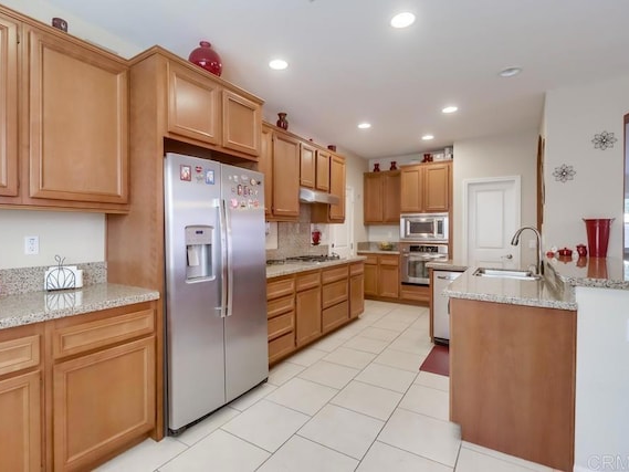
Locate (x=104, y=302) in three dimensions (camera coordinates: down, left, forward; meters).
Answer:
(0.35, 1.11, 1.69)

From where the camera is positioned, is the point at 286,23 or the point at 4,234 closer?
the point at 4,234

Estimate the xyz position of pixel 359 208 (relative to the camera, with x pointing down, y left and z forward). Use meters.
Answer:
(-0.52, -0.84, 6.18)

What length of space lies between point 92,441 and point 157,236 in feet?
3.71

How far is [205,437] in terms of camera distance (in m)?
2.02

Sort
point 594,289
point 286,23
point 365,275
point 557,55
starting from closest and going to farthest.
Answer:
point 594,289
point 286,23
point 557,55
point 365,275

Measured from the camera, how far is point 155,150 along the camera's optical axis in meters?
1.96

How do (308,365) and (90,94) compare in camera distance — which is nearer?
(90,94)

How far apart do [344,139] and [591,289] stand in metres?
3.96

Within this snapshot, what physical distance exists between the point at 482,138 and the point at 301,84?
10.8 ft

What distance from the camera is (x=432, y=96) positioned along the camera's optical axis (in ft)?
11.4

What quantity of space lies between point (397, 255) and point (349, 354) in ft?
8.53

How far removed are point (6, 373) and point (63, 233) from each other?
0.96m

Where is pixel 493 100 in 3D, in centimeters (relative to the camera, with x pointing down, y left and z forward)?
(-147, -193, 360)

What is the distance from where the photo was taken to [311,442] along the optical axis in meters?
1.99

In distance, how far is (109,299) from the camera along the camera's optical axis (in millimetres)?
1734

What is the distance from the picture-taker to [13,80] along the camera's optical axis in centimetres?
160

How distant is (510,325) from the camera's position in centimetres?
192

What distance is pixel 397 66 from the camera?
9.19 feet

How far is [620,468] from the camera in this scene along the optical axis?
167 cm

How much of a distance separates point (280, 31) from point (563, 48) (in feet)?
7.12

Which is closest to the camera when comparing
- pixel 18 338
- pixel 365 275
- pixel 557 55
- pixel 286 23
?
pixel 18 338

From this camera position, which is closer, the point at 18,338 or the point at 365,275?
the point at 18,338
